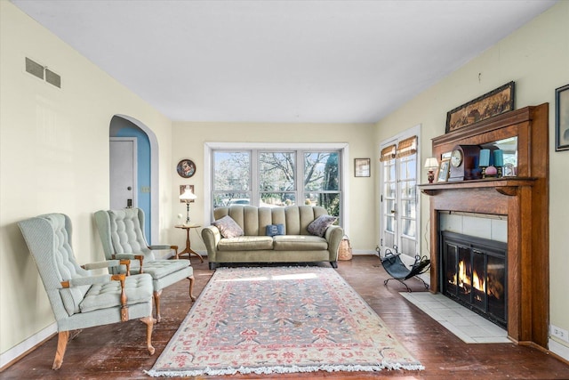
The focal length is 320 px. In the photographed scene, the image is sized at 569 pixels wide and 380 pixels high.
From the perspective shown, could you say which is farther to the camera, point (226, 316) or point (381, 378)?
point (226, 316)

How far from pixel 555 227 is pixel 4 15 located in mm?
4441

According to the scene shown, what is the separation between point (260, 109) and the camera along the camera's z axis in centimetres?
536

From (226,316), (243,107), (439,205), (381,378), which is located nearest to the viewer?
(381,378)

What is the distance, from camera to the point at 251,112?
5.59 m

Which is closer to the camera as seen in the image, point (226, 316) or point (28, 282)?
point (28, 282)

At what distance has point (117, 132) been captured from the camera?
18.8 feet

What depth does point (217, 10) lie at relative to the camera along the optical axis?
2479 millimetres

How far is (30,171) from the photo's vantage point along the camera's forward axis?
2.59 m

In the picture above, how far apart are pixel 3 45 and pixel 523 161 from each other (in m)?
4.18

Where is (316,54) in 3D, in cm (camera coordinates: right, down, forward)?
(33, -140, 328)

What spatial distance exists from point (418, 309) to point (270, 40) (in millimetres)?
3107

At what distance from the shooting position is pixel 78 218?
3.21 m

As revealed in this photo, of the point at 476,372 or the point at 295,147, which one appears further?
the point at 295,147

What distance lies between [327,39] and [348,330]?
8.74 ft

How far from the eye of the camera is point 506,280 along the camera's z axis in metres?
2.78

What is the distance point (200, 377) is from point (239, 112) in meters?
4.35

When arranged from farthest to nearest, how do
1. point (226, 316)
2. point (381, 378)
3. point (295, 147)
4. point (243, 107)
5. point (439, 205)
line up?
point (295, 147) → point (243, 107) → point (439, 205) → point (226, 316) → point (381, 378)

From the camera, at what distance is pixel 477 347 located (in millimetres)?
2518

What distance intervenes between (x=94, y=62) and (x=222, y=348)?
3.26 meters

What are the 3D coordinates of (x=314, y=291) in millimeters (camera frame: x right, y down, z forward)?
(370, 1258, 3926)

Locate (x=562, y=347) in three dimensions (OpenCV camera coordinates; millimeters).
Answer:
(2063, 1168, 2348)

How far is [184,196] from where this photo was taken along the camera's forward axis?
5867mm
